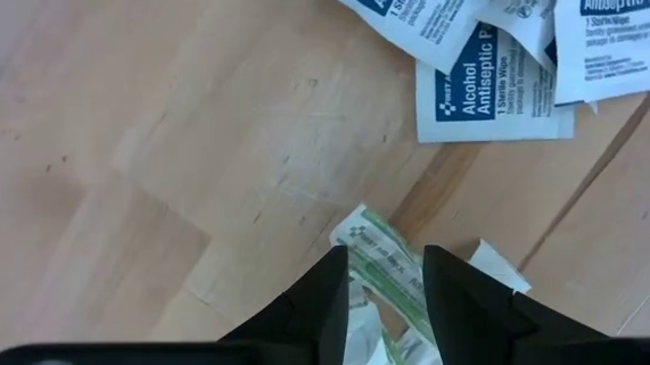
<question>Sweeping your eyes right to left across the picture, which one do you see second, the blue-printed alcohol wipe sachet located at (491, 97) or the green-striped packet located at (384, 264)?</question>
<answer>The green-striped packet</answer>
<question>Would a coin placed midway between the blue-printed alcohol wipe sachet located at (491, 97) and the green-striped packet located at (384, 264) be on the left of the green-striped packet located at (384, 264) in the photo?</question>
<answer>No</answer>
